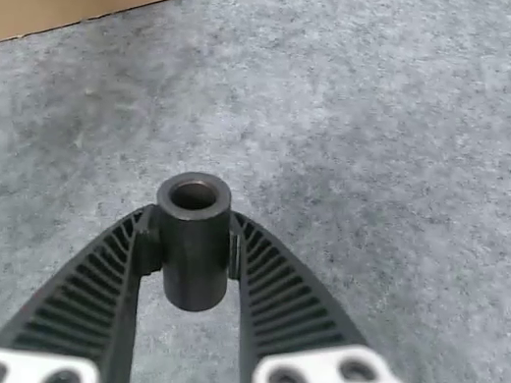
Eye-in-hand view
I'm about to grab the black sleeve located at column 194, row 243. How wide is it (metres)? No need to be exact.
0.02m

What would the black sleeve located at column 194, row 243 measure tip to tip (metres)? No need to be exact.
0.04m

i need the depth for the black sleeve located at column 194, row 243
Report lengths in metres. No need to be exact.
0.11m

